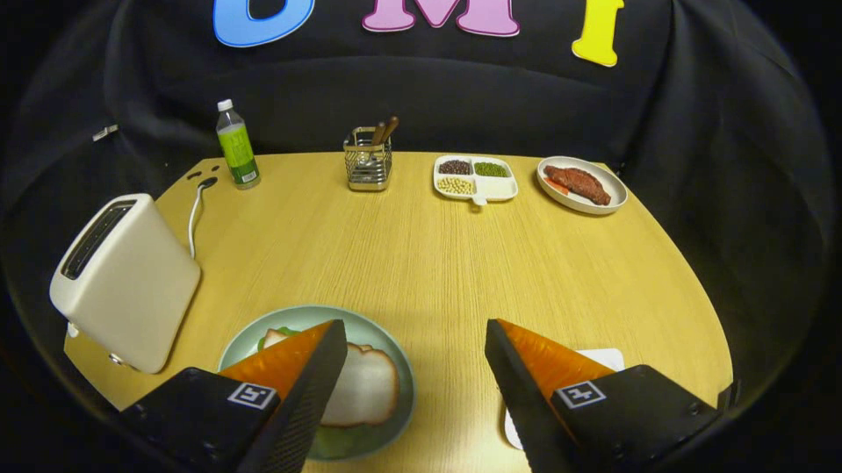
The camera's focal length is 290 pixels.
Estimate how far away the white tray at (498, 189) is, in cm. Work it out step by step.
Physical size ~ 16.1 cm
Edges: (432, 178), (516, 182)
Size in pixels = sqrt((516 - 432)**2 + (182 - 178)**2) = 84 px
Depth = focal length * physical size / size in pixels = 290 * 16.1 / 84 = 55.6 cm
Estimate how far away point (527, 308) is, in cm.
31.1
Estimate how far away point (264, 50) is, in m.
0.504
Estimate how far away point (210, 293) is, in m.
0.308
